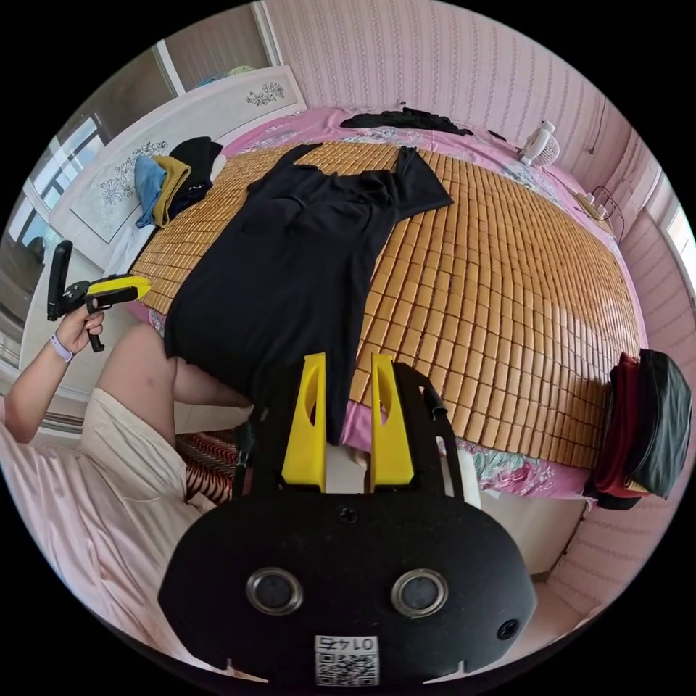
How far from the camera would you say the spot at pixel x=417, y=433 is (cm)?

7.1 cm or so.

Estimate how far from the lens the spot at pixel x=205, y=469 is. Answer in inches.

Around 11.5 in.

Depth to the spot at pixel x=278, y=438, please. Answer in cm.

It's roughly 6.9 cm from the lens.

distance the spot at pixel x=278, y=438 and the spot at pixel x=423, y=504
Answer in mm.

That's roughly 54 mm.

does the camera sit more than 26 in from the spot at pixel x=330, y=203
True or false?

false

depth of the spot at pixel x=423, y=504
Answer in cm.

Roughly 4.4 cm from the viewpoint.

